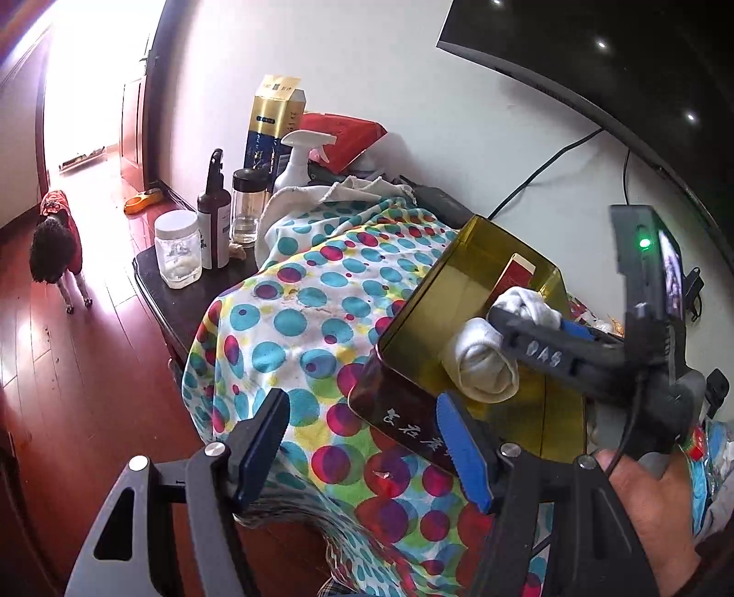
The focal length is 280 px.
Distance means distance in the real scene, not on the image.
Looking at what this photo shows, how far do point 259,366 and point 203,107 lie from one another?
1.305 meters

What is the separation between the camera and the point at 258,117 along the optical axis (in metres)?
0.385

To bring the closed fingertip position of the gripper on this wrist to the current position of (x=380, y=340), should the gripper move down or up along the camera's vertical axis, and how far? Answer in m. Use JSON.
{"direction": "up", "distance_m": 0.023}

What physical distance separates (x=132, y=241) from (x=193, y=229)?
46.62 inches

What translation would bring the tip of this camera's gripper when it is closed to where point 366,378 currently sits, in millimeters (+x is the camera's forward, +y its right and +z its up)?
(16, 3, 2)

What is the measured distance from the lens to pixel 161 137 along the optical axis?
116.1 centimetres

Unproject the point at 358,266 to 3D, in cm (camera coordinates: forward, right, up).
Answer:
(27.8, -0.4, 5.1)

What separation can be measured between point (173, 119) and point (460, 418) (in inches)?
71.20

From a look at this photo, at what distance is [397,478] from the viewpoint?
5.66 inches

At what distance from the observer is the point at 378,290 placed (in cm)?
26.1

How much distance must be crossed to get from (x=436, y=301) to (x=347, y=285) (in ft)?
0.292

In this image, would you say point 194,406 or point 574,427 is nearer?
point 574,427

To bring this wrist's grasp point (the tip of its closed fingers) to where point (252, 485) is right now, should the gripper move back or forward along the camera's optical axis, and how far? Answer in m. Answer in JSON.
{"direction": "back", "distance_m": 0.065}

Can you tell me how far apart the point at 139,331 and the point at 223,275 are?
0.647 m

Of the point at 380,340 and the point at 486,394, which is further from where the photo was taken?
the point at 486,394

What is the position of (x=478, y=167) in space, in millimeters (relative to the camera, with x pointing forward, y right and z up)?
(452, 222, 285)

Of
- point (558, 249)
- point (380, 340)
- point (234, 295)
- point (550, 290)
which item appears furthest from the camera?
point (558, 249)

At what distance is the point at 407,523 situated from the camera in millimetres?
125

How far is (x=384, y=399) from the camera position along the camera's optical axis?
0.143 m

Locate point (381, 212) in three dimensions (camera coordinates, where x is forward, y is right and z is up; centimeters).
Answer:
(38.8, 2.9, 15.1)

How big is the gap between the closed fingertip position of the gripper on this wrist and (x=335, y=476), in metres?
0.056

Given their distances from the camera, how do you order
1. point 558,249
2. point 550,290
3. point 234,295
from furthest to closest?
point 558,249 > point 550,290 > point 234,295

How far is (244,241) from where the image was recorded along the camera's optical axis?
47.5 cm

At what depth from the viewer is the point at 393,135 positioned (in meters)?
0.512

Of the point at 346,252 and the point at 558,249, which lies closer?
the point at 346,252

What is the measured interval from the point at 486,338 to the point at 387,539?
0.138m

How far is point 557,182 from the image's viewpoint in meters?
0.373
